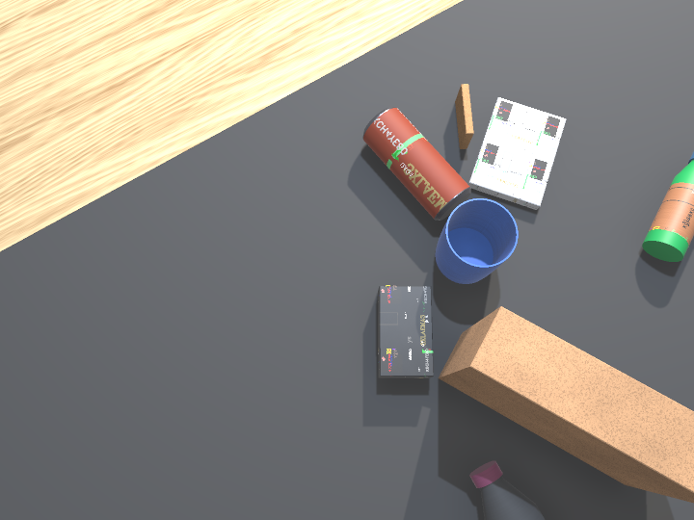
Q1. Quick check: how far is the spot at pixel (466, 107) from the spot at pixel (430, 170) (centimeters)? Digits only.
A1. 9.5

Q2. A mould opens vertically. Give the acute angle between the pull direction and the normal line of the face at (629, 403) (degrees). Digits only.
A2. 0

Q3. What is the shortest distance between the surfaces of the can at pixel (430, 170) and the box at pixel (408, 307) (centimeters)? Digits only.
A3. 7.9

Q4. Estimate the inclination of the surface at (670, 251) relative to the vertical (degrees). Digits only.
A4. 1

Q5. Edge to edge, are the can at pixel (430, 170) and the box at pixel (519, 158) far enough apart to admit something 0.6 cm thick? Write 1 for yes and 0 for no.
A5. 1

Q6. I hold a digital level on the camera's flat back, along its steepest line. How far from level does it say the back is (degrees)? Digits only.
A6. 14

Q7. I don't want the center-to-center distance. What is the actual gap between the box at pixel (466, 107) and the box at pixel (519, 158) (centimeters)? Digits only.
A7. 1.5

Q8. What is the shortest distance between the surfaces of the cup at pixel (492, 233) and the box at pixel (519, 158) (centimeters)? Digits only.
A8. 4.7

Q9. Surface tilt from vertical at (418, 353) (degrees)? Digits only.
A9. 90

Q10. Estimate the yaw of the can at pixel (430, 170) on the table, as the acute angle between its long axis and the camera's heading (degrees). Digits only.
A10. 39

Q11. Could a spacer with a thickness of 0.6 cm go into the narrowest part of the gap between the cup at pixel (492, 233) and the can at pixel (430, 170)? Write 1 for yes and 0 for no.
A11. 1

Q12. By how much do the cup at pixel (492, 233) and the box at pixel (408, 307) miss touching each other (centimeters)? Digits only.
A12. 2.6

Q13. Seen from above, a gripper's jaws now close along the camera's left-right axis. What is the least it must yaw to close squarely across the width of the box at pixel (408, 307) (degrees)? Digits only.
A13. 0

